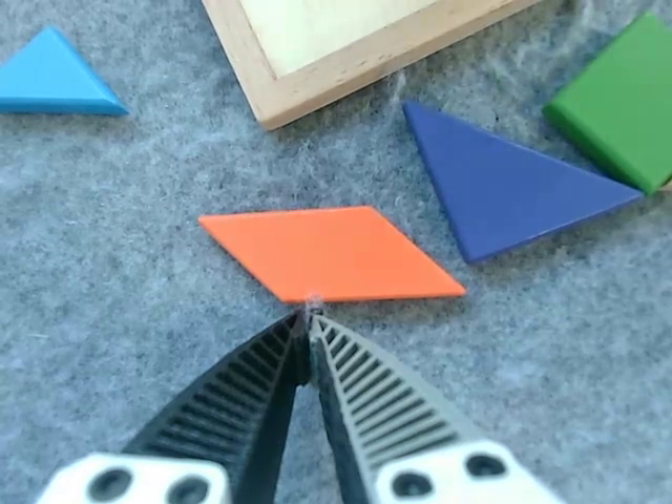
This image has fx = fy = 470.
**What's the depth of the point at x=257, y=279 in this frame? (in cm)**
12.8 centimetres.

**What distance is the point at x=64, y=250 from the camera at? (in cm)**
14.3 centimetres.

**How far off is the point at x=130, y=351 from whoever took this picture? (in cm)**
13.9 centimetres.

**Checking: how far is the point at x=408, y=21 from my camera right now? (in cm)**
12.8 centimetres.

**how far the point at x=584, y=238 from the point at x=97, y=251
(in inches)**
5.5 inches.

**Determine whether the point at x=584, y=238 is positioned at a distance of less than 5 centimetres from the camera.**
No.

